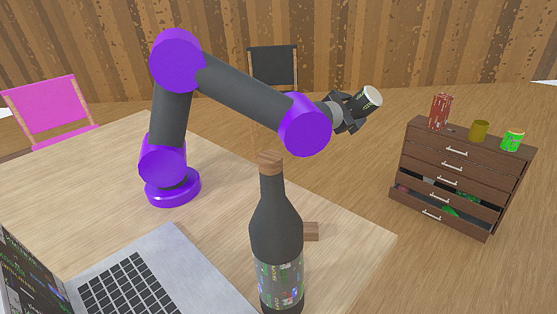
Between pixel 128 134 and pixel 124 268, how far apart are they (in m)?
0.616

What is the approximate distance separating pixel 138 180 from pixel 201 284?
420 millimetres

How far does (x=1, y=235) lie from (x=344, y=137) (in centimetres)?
259.6

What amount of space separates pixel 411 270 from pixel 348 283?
4.200 ft

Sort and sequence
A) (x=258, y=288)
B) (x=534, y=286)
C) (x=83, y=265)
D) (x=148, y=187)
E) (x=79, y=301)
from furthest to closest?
(x=534, y=286) → (x=148, y=187) → (x=83, y=265) → (x=79, y=301) → (x=258, y=288)

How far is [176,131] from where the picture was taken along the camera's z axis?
2.140 feet

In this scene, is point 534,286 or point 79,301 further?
point 534,286

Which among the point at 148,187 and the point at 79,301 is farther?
the point at 148,187

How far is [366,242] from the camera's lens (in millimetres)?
604

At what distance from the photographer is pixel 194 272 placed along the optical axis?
1.818 feet

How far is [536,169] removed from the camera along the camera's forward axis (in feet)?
7.377

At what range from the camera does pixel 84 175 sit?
2.823 ft

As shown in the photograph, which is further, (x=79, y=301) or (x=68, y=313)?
(x=79, y=301)

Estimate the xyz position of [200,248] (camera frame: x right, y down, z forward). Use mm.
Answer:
(-163, 191, 614)

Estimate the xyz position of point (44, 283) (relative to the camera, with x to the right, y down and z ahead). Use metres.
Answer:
(-0.359, 0.193, 0.453)

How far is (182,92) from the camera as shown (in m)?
0.593

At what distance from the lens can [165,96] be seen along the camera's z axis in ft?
1.991

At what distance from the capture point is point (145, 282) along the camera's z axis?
1.780 ft

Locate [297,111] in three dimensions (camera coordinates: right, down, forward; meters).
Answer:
(0.037, -0.089, 0.582)

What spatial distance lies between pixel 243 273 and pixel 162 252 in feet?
0.574

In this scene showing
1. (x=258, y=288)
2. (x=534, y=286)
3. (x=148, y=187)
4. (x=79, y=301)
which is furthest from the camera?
(x=534, y=286)

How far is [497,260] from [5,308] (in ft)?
6.650

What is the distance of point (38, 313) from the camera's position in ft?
1.189
